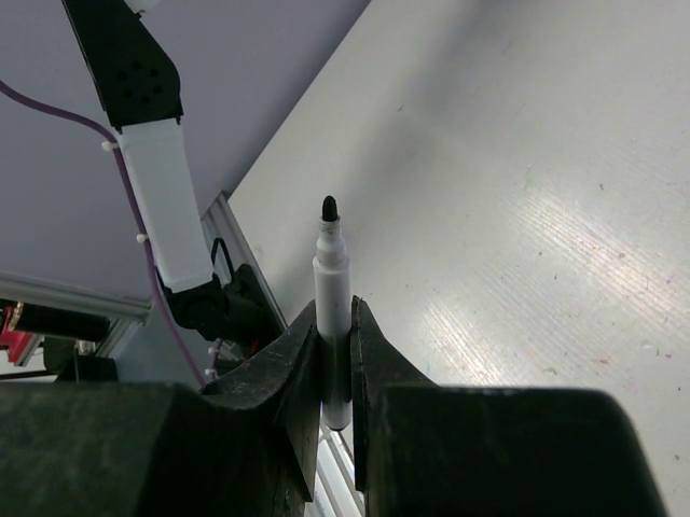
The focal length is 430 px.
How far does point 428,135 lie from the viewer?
0.51 meters

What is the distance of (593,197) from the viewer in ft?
1.20

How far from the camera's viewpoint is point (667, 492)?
0.923 feet

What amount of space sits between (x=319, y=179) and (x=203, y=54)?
262mm

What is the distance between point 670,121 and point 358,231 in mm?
330

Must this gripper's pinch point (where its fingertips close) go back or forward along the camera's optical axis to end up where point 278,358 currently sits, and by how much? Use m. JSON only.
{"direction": "back", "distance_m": 0.058}

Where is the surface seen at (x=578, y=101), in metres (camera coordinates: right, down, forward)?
(0.214, -0.148, 0.401)

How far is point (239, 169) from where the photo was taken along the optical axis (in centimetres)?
78.4

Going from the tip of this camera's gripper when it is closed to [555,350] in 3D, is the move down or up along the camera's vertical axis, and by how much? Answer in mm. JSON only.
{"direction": "down", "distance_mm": 60}

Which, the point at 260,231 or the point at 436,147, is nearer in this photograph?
the point at 436,147

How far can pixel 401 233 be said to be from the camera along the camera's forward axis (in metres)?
0.49

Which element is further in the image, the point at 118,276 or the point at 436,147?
the point at 118,276

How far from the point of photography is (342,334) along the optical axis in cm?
11.2

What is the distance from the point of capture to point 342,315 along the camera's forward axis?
110 mm

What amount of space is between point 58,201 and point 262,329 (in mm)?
401

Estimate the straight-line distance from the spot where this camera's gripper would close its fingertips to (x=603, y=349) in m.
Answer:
0.28

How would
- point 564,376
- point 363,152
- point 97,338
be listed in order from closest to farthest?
point 564,376 < point 363,152 < point 97,338

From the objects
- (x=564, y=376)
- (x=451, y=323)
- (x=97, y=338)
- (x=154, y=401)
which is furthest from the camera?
(x=97, y=338)

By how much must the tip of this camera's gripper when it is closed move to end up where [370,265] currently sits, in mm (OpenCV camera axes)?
(25, -7, 361)

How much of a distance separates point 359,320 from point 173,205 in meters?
0.37

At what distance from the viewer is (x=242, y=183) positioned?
76.3 centimetres

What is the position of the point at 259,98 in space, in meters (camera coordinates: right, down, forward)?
(-0.160, -0.267, 0.715)

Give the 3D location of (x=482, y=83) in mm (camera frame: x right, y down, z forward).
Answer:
(147, -197, 480)

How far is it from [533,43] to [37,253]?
800 mm

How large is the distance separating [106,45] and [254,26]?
0.37m

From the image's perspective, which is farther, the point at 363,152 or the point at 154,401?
the point at 363,152

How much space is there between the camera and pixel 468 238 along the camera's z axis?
43.5 cm
